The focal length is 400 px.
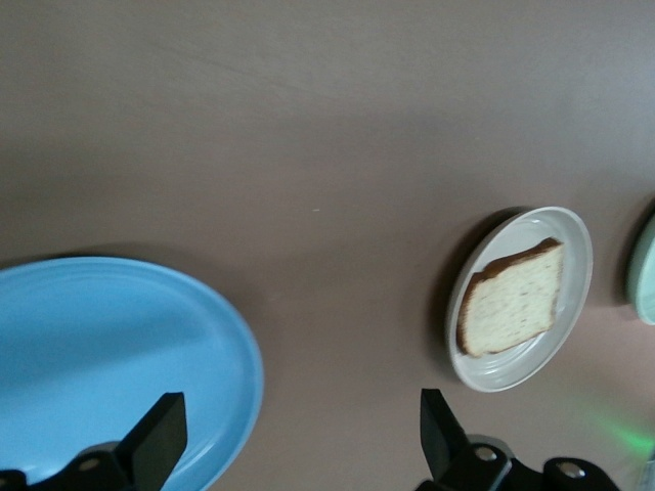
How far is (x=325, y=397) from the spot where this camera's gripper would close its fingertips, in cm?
19.0

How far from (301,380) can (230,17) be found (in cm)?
26.2

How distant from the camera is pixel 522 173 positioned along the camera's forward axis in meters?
0.37

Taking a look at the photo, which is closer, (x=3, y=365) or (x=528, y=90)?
(x=3, y=365)

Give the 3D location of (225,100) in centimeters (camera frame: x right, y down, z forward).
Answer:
(-6.3, -9.0, 23.7)

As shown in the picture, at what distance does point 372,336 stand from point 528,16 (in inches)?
11.63

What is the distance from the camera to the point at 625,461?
0.72m

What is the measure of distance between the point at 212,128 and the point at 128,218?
7.3 cm

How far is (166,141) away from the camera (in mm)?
229

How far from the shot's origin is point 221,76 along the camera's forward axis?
0.23m

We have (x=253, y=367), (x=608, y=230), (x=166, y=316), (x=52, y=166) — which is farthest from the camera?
(x=608, y=230)

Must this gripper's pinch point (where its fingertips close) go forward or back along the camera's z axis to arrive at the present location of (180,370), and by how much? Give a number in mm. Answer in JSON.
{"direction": "forward", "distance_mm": 101}

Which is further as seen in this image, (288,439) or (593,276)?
(593,276)

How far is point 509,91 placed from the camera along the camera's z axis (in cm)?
33.6

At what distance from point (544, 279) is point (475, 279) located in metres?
0.10

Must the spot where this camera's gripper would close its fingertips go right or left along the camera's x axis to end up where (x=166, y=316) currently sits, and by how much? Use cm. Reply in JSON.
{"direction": "left", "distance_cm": 9.3}

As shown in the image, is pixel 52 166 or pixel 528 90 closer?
pixel 52 166

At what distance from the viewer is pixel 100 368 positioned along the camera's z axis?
242 mm

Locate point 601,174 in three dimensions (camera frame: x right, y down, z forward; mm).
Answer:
(295, -82, 429)

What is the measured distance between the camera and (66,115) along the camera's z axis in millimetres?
204

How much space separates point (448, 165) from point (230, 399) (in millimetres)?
251

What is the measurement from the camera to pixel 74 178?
21.4cm

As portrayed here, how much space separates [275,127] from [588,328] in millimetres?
494

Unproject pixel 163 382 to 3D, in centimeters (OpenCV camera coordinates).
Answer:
(-11.2, 8.8, 26.3)

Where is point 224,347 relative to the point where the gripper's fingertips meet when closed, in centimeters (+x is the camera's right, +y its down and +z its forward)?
(-6.2, 0.4, 10.6)

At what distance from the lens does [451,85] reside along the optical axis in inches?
12.11

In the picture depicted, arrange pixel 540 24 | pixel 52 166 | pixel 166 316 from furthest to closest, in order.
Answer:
pixel 540 24 → pixel 166 316 → pixel 52 166
